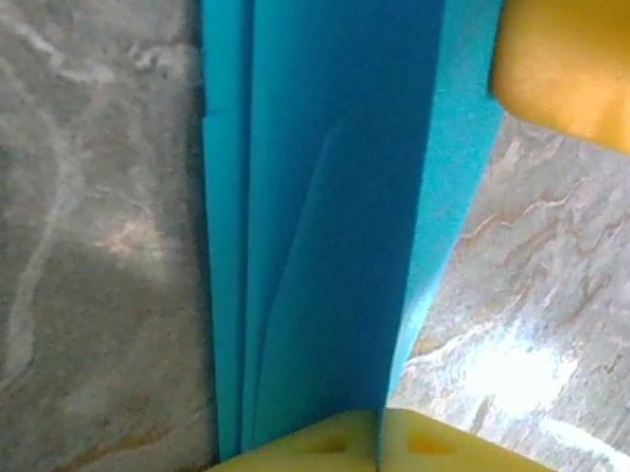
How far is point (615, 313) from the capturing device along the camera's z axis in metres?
0.188

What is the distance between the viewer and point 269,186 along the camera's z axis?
6.9cm

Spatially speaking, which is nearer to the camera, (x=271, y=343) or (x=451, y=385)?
(x=271, y=343)

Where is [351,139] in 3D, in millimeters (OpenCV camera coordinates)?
(4, -9, 67)

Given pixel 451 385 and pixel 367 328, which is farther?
pixel 451 385

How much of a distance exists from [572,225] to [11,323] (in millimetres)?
119

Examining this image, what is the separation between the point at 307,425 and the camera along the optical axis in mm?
85

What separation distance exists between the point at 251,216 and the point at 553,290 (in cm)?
9.8

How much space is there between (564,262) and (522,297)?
0.019 m

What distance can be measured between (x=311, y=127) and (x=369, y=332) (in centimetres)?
2.5

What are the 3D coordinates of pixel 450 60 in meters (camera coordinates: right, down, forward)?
(0.012, -0.016, 0.062)

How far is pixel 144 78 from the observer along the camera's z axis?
59mm

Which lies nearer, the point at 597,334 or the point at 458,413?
the point at 458,413

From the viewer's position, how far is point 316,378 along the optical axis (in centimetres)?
8.2

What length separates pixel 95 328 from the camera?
6.3 centimetres

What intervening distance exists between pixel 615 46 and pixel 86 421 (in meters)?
0.061

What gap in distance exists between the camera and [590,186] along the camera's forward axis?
14.7 centimetres

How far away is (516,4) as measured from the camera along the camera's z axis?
67 mm

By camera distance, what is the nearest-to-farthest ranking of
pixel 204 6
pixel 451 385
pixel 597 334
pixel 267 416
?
pixel 204 6
pixel 267 416
pixel 451 385
pixel 597 334

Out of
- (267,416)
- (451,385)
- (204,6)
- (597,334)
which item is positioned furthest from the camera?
(597,334)

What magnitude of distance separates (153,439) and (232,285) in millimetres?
18

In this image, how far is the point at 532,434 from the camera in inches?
6.39

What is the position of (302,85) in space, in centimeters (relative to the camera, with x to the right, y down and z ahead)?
(-0.1, -1.4, 6.4)
